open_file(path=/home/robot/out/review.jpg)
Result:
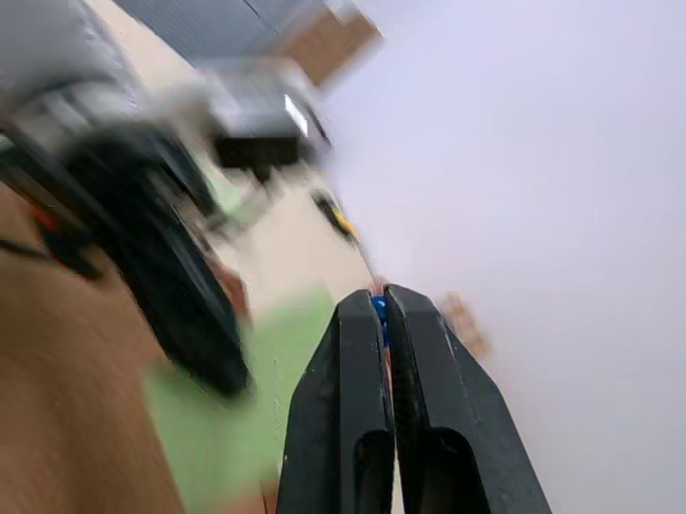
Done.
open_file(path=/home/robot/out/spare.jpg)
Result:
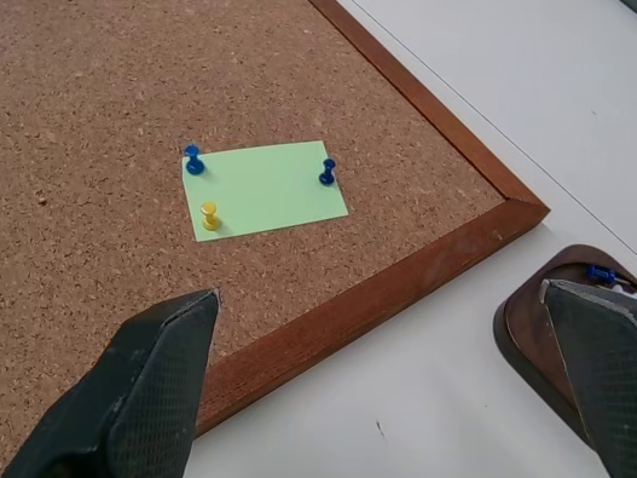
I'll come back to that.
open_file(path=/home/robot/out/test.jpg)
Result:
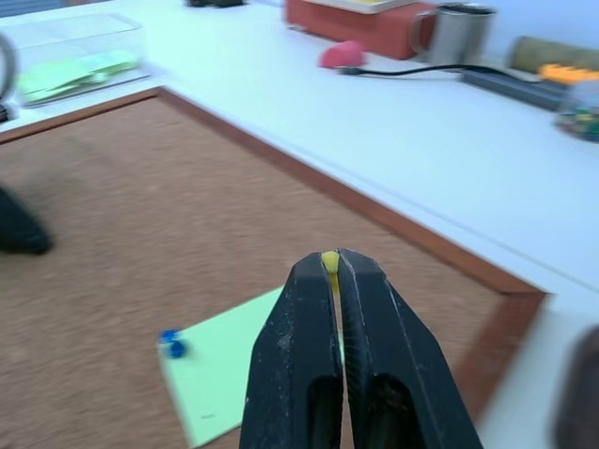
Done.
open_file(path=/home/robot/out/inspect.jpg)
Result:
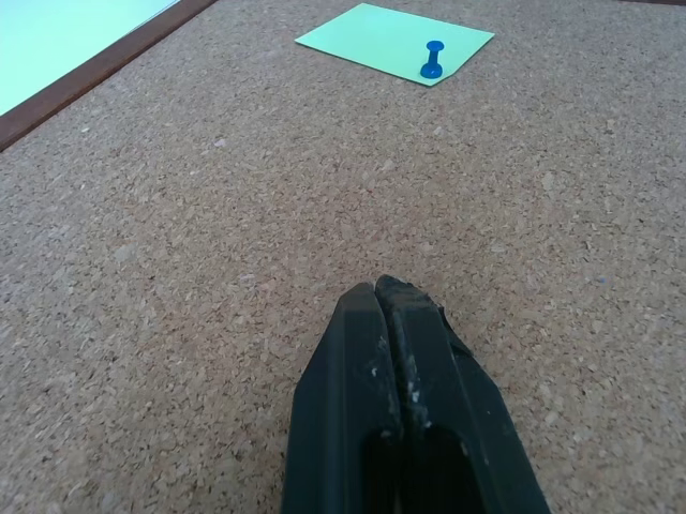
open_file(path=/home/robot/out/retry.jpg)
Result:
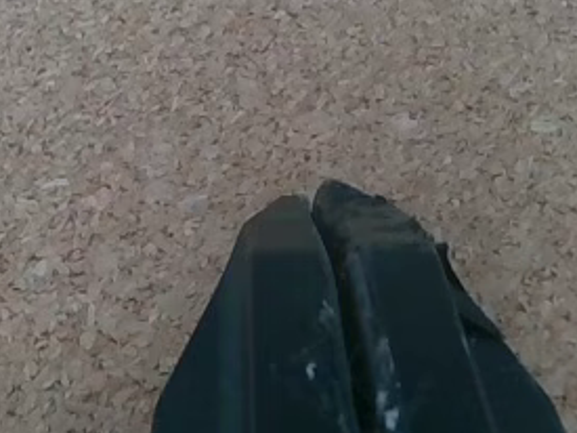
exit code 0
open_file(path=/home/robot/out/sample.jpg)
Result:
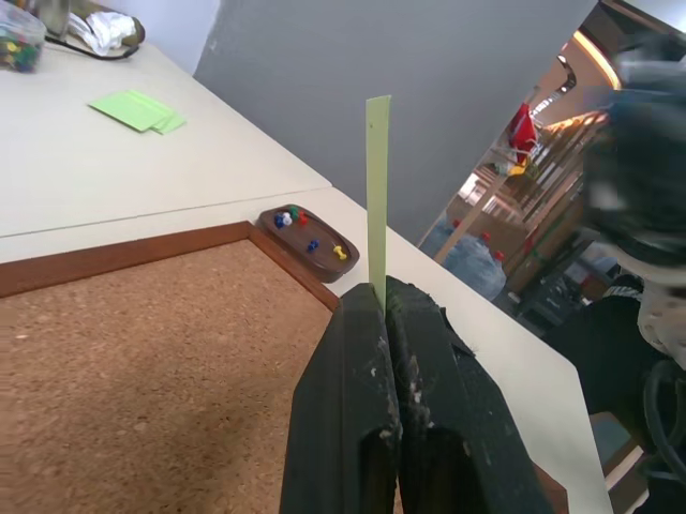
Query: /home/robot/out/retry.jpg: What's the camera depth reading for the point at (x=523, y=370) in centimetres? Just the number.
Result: 7.4
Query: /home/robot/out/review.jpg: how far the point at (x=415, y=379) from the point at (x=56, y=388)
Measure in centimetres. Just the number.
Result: 20.7
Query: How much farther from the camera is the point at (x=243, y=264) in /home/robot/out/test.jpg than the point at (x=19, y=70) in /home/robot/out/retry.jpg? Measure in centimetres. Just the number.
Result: 8.2
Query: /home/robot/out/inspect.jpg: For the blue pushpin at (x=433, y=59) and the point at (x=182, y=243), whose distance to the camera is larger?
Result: blue pushpin at (x=433, y=59)
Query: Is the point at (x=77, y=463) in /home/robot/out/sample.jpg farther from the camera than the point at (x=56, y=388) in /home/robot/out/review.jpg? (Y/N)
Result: N
